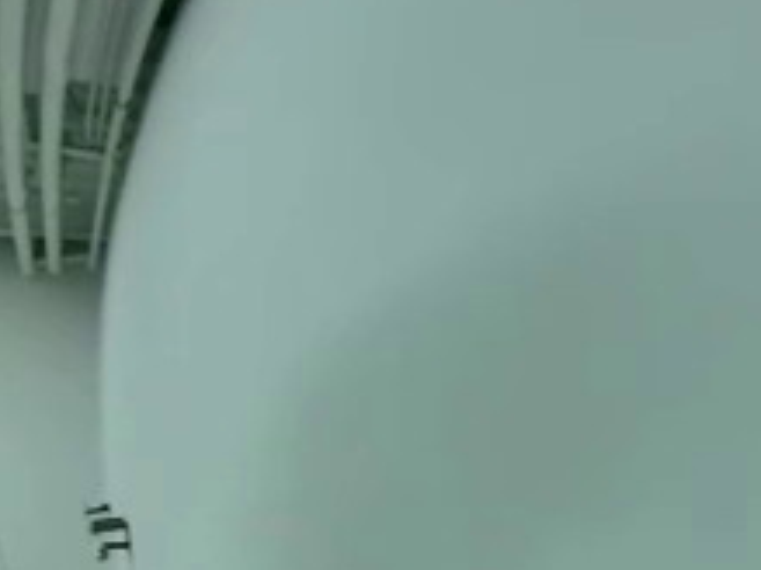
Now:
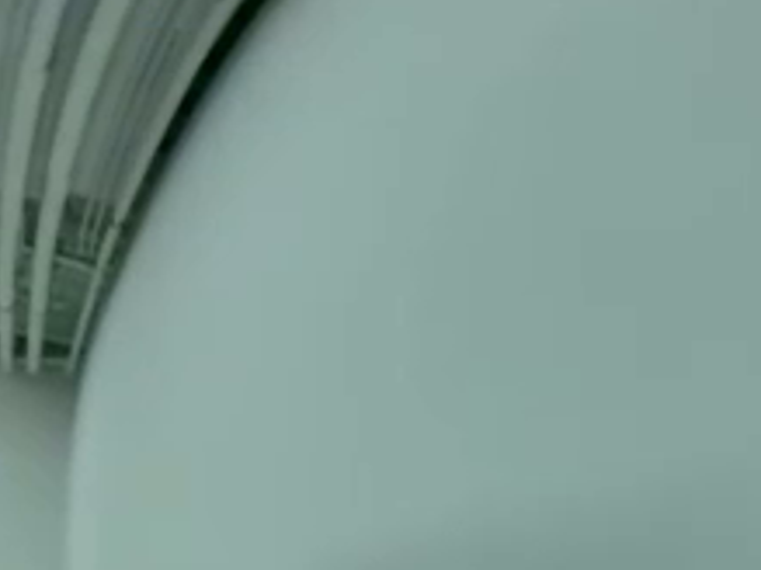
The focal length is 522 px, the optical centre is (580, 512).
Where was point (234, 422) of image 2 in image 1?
[219, 250]
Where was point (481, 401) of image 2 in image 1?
[478, 116]
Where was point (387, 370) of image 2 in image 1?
[366, 122]
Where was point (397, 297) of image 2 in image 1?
[381, 37]
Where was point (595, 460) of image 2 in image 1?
[641, 146]
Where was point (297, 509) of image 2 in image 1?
[275, 324]
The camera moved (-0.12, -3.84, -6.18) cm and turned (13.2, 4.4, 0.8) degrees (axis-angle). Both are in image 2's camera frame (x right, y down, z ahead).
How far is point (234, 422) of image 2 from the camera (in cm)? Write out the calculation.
In image 1: (219, 250)
Lens distortion: too large to triangulate
Depth: about 40.2 cm
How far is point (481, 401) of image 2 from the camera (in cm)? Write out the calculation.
In image 1: (478, 116)
Lens distortion: too large to triangulate
Depth: about 21.8 cm
